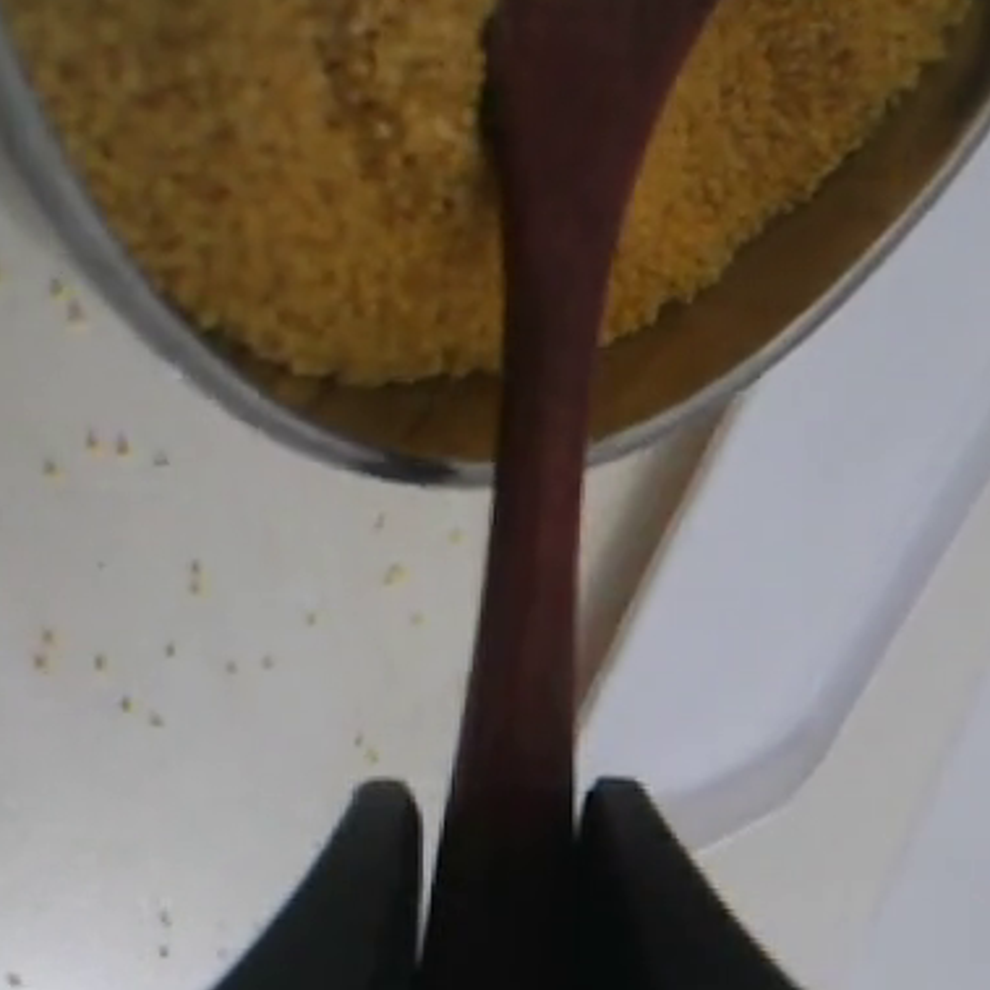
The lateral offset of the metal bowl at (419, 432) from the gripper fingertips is 7 millimeters to the left.
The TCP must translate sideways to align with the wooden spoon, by 8 millimeters to the right.
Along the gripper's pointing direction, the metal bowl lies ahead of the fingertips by 10 millimeters.
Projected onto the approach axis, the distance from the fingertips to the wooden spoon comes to 15 millimeters.
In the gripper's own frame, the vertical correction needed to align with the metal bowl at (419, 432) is 40 millimeters up.
